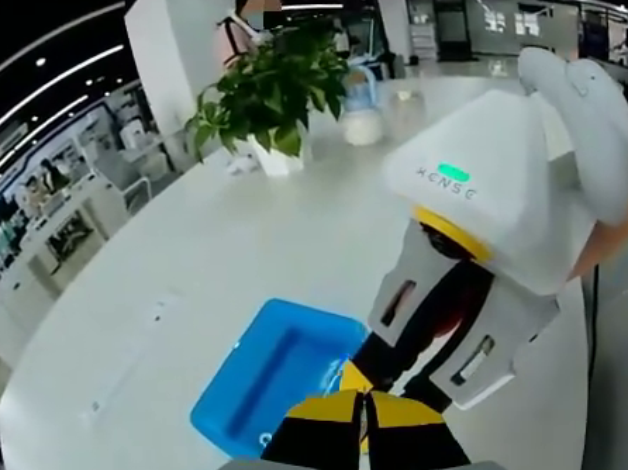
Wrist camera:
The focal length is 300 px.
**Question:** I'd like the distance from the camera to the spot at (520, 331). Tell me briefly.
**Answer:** Around 0.10 m.

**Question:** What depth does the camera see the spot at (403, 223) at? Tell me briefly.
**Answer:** 0.46 m or so.

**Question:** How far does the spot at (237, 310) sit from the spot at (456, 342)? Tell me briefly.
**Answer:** Looks like 0.35 m.

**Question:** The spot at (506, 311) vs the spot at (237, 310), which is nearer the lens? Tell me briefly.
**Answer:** The spot at (506, 311) is in front.

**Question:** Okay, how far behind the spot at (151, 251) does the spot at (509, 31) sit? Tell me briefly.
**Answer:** 2.89 m behind.

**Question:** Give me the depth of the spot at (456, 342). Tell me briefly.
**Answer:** It's about 0.12 m away.

